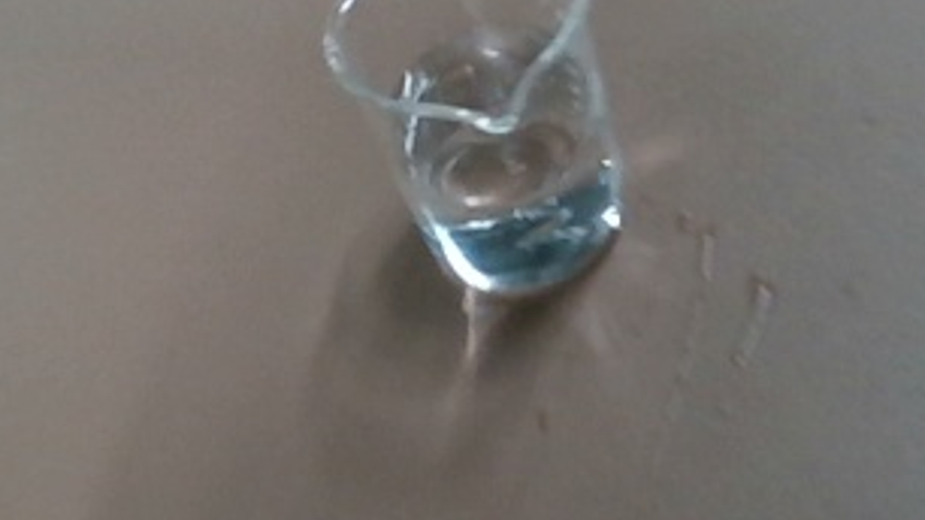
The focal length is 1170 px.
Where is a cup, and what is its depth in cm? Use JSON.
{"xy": [500, 204], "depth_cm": 23.0}
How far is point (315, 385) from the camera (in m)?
0.245
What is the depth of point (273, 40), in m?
0.314
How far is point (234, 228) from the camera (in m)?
0.278
